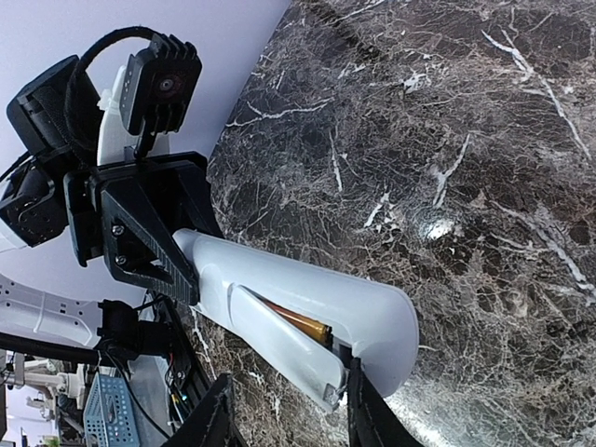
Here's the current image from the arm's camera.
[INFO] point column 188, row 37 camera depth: 54 centimetres
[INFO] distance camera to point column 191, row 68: 15 centimetres
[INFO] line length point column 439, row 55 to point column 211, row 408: 35 centimetres
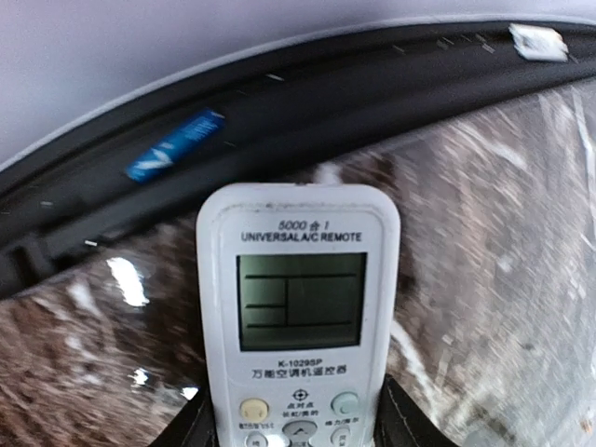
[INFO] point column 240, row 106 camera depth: 12 centimetres
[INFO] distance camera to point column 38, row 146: 11 centimetres
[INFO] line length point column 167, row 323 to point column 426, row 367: 10 centimetres
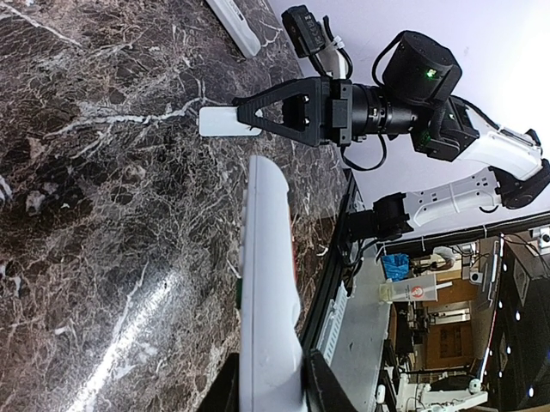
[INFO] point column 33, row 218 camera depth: 14 centimetres
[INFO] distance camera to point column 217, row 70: 34 centimetres
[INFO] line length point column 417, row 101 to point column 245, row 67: 25 centimetres
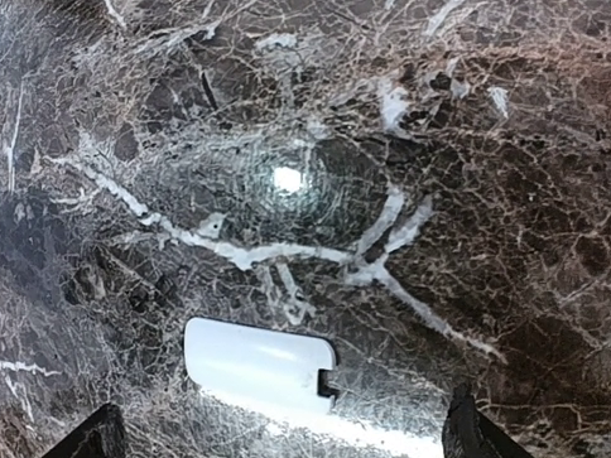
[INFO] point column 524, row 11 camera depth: 10 centimetres
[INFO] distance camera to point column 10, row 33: 23 centimetres
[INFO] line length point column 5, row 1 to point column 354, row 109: 30 centimetres
